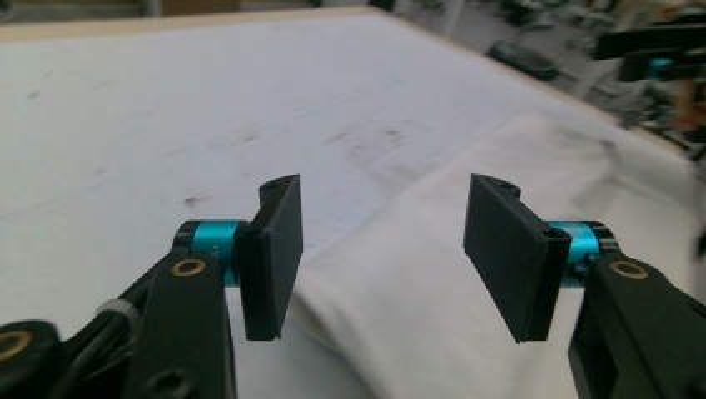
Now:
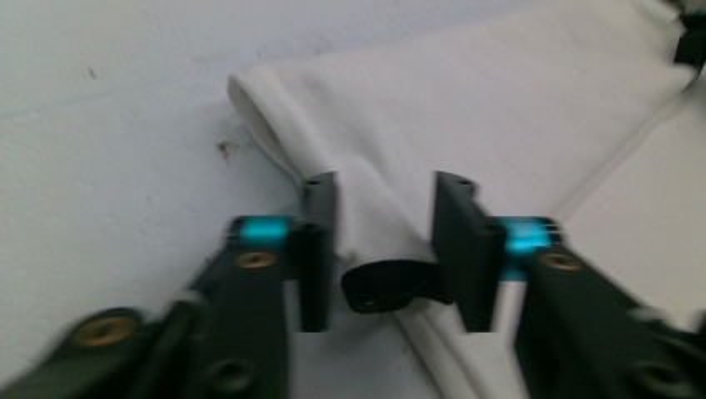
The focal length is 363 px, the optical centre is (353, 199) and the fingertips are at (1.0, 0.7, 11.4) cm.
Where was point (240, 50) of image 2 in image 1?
[195, 144]
